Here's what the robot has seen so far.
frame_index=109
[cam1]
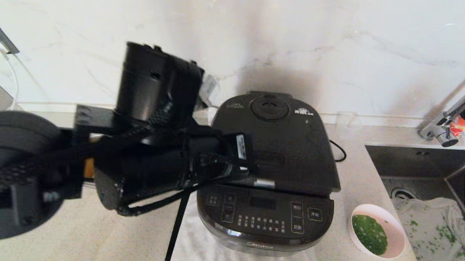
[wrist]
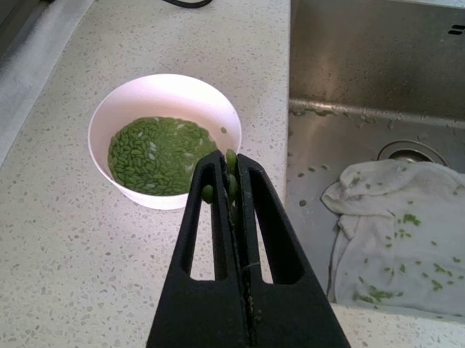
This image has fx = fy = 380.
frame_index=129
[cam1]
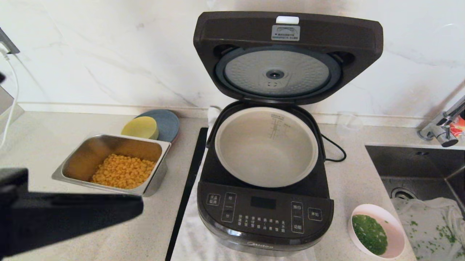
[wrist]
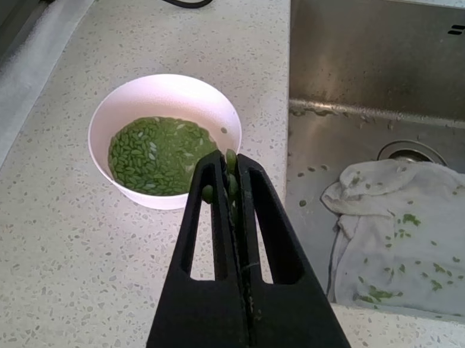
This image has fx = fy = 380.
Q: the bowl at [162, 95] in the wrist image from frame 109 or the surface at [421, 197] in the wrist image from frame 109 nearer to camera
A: The bowl at [162, 95] in the wrist image from frame 109 is closer.
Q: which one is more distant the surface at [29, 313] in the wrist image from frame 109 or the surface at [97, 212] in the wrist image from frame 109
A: The surface at [97, 212] in the wrist image from frame 109 is further.
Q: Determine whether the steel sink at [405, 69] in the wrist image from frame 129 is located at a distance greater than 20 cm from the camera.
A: Yes.
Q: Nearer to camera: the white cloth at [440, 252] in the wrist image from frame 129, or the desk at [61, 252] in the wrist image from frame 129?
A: The desk is closest.
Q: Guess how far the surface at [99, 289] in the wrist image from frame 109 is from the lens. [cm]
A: 27.2 cm or so.
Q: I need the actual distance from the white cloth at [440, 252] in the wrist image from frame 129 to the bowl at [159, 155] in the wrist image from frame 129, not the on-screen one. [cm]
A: That's roughly 41.7 cm.
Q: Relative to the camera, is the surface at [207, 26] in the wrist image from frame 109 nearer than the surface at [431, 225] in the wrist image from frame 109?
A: Yes.
